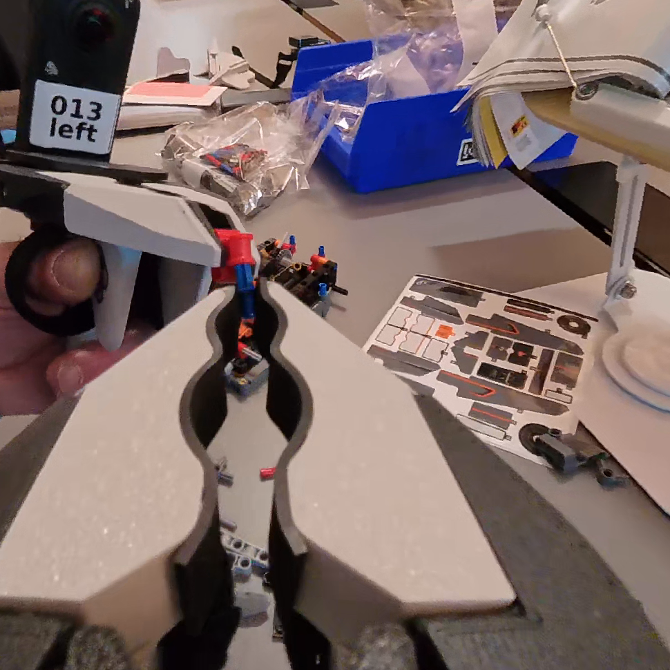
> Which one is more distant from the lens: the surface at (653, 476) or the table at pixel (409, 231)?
The table at pixel (409, 231)
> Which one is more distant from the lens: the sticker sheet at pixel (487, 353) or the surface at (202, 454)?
The sticker sheet at pixel (487, 353)
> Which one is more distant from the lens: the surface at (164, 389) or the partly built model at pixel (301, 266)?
The partly built model at pixel (301, 266)
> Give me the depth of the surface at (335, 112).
59.0cm
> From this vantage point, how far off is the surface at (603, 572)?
7.3cm
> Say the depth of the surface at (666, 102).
32.8cm
